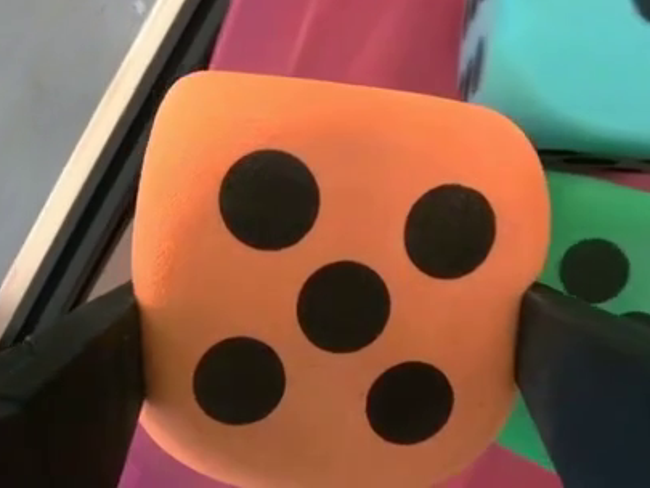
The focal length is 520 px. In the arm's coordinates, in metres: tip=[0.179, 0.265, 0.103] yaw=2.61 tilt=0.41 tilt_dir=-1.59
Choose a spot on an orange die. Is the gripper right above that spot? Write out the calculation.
Orange die: at (328, 304)
Spot straight below the gripper: (333, 294)
Error right in the picture: about 0.001 m
Error up in the picture: about 0.001 m
Picture right, in the arm's axes = (cos(yaw), sin(yaw)) = (cos(2.61), sin(2.61)) = (-0.862, 0.507)
Picture up, in the arm's axes = (-sin(yaw), cos(yaw)) = (-0.507, -0.862)
Move = error right * picture right + error up * picture up = 0.001 * (-0.862, 0.507) + 0.001 * (-0.507, -0.862) = (-0.001, 0.000) m
Target = tip + move = (0.179, 0.265) + (-0.001, 0.000) = (0.178, 0.265) m
Length of the move = sqrt((-0.001)^2 + 0.000^2) = 0.001 m
Lined up (within 0.02 m)? 0.001 < 0.02, so yes
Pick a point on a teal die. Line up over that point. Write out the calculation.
Teal die: at (628, 29)
Spot straight below the gripper: (333, 294)
Error right in the picture: about 0.071 m
Error up in the picture: about 0.064 m
Picture right, in the arm's axes = (cos(yaw), sin(yaw)) = (cos(2.61), sin(2.61)) = (-0.862, 0.507)
Picture up, in the arm's axes = (-sin(yaw), cos(yaw)) = (-0.507, -0.862)
Move = error right * picture right + error up * picture up = 0.071 * (-0.862, 0.507) + 0.064 * (-0.507, -0.862) = (-0.094, -0.019) m
Target = tip + move = (0.179, 0.265) + (-0.094, -0.019) = (0.085, 0.246) m
Length of the move = sqrt((-0.094)^2 + (-0.019)^2) = 0.096 m
Already lined up (within 0.02 m)? 0.096 >= 0.02, so no
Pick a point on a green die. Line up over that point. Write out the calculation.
Green die: at (636, 288)
Spot straight below the gripper: (333, 294)
Error right in the picture: about 0.073 m
Error up in the picture: about -0.002 m
Picture right, in the arm's axes = (cos(yaw), sin(yaw)) = (cos(2.61), sin(2.61)) = (-0.862, 0.507)
Picture up, in the arm's axes = (-sin(yaw), cos(yaw)) = (-0.507, -0.862)
Move = error right * picture right + error up * picture up = 0.073 * (-0.862, 0.507) + (-0.002) * (-0.507, -0.862) = (-0.062, 0.039) m
Target = tip + move = (0.179, 0.265) + (-0.062, 0.039) = (0.117, 0.304) m
Length of the move = sqrt((-0.062)^2 + 0.039^2) = 0.073 m
Already lined up (within 0.02 m)? 0.073 >= 0.02, so no
